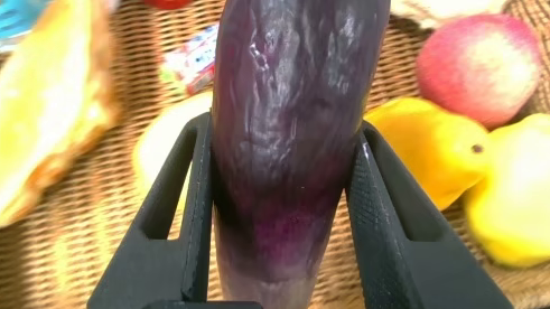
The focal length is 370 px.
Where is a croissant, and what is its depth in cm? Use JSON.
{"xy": [39, 118], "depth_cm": 20.9}
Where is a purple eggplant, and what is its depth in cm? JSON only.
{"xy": [303, 83], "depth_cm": 8.3}
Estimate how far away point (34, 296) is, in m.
0.235
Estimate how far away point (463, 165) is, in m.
0.173
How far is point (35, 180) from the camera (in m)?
0.211
